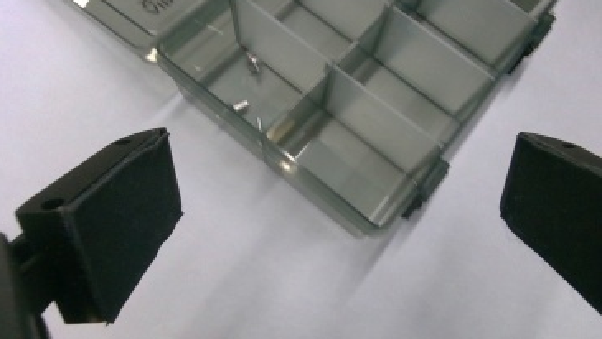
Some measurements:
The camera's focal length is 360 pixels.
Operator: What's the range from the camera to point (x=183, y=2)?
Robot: 20.0 centimetres
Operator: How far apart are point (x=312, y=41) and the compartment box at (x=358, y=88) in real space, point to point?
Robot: 7.1 centimetres
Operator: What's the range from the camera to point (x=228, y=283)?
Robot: 17.1 centimetres
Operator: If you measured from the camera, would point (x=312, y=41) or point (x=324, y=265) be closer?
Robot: point (x=324, y=265)
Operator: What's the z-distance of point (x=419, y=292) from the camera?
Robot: 17.5 centimetres
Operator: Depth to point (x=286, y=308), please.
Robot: 16.9 centimetres
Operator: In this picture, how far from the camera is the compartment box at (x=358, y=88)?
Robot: 16.6 centimetres
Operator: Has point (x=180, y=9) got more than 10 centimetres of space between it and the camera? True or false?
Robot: true
